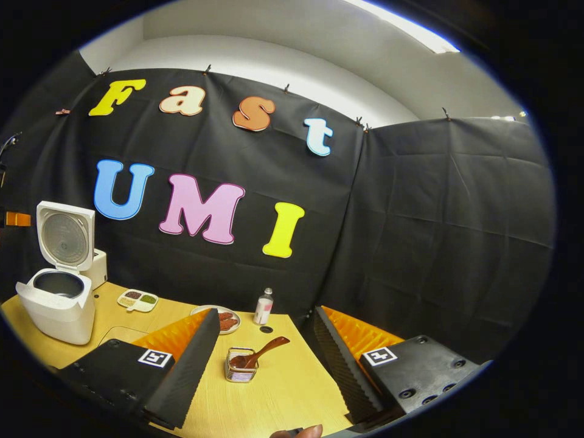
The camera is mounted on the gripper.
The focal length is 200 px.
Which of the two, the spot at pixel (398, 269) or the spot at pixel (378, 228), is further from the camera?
the spot at pixel (378, 228)
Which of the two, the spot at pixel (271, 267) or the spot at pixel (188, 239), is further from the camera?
the spot at pixel (271, 267)
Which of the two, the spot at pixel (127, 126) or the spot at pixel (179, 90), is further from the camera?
the spot at pixel (179, 90)
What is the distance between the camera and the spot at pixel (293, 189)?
97.8 centimetres
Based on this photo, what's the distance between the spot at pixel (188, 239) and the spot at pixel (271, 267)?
42.6 centimetres
